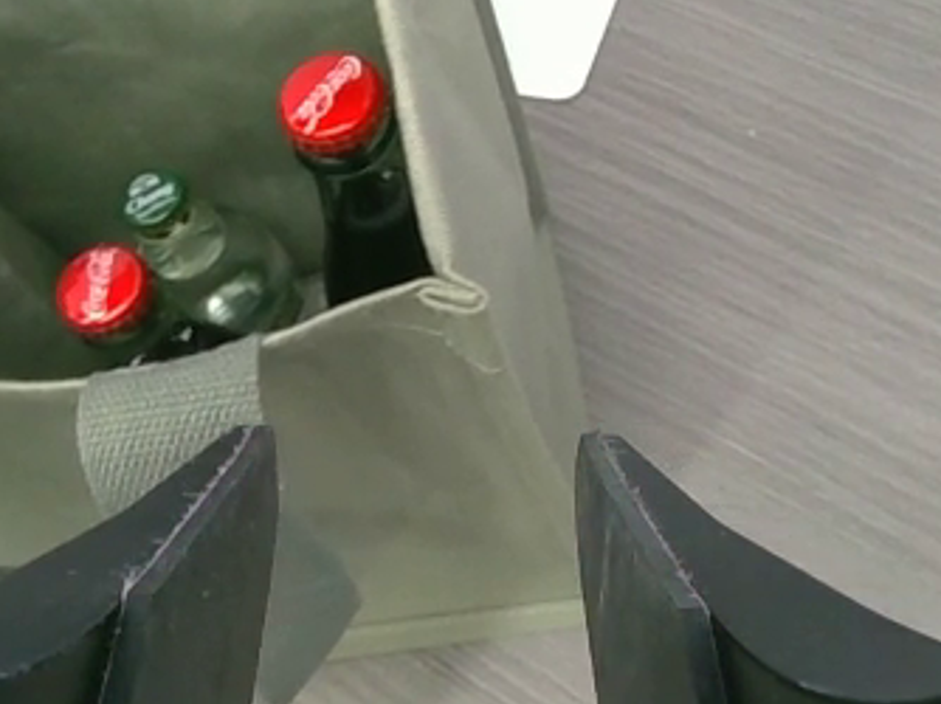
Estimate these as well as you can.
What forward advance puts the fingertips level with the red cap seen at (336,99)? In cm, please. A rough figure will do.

Approximately 13 centimeters.

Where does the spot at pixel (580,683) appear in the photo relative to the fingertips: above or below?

Below.

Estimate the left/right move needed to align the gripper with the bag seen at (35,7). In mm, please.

137 millimeters to the left.

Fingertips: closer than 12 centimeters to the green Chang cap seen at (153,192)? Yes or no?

No.

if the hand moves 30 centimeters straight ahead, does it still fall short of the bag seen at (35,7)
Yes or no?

No.

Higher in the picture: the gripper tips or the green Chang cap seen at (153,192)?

The green Chang cap seen at (153,192).

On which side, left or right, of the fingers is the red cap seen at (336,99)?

Left.

